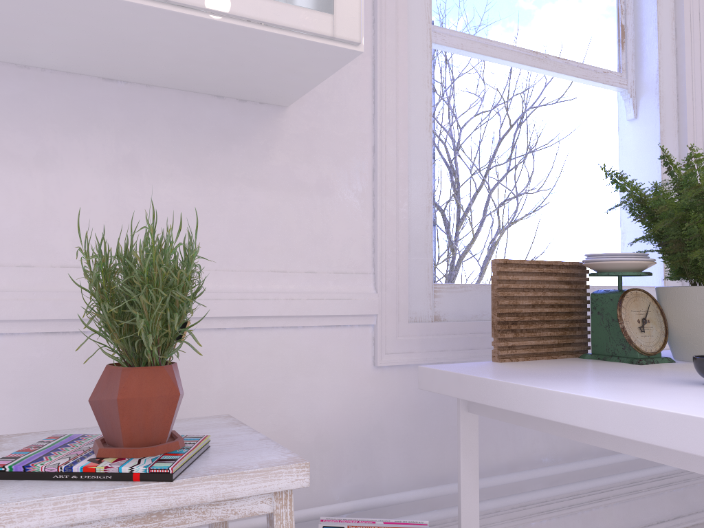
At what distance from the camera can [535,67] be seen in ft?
6.86

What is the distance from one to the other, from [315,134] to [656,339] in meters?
0.95

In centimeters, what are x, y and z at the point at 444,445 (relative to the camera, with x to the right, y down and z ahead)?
(25, 50, 168)

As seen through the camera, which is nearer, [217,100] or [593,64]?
[217,100]

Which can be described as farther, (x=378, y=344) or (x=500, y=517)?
(x=500, y=517)

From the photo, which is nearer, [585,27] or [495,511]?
[495,511]

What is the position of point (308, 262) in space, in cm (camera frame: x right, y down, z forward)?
(-11, 0, 151)

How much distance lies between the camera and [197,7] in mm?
1009

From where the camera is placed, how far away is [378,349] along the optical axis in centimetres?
158

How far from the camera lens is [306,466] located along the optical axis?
862 mm

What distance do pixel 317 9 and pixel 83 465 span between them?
84cm

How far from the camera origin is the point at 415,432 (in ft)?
5.38

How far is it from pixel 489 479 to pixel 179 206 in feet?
3.59

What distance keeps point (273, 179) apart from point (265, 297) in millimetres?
288

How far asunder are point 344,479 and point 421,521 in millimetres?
353

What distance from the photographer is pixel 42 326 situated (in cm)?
122

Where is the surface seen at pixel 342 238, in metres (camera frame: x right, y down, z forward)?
(-0.03, -0.06, 1.56)

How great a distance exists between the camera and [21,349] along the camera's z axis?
3.98 feet

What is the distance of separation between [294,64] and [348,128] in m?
0.38

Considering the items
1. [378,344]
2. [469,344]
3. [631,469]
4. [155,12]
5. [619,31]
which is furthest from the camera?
[619,31]

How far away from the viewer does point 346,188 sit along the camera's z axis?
5.16ft

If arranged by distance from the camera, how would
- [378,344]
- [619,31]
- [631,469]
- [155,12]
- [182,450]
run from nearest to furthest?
1. [182,450]
2. [155,12]
3. [378,344]
4. [631,469]
5. [619,31]

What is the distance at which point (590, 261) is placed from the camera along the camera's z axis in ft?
4.73
